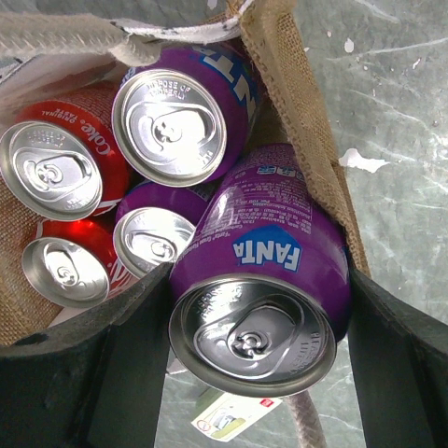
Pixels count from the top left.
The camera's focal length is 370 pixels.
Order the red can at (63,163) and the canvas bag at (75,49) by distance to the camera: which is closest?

the canvas bag

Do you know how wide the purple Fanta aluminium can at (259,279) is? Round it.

6 cm

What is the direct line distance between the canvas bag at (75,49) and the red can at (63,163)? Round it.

10 cm

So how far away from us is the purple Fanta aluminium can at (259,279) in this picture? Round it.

10 cm

